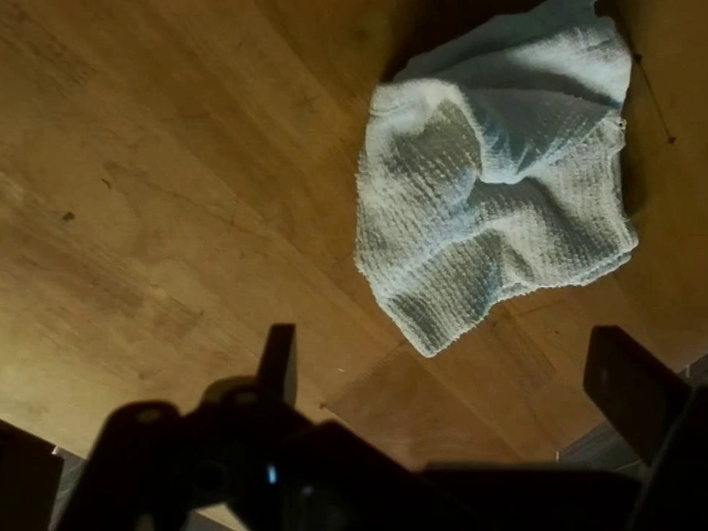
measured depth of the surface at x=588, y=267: 36.8 centimeters
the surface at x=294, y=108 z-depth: 29.5 centimeters
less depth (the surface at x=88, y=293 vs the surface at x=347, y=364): The surface at x=88, y=293
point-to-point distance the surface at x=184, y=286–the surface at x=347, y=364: 13.4 centimeters
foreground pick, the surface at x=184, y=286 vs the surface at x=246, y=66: The surface at x=246, y=66
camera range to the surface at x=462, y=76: 27.6 centimeters
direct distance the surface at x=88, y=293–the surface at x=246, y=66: 16.5 centimeters
